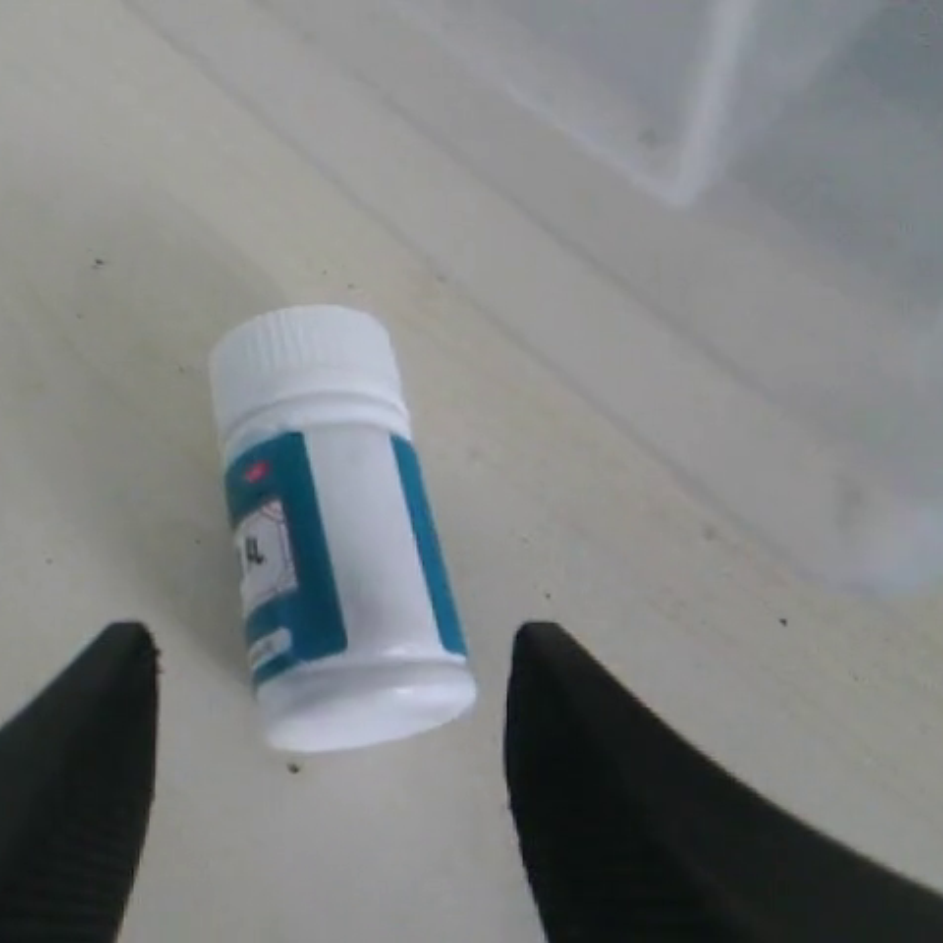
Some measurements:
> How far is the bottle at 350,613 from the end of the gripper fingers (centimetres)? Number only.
2.8
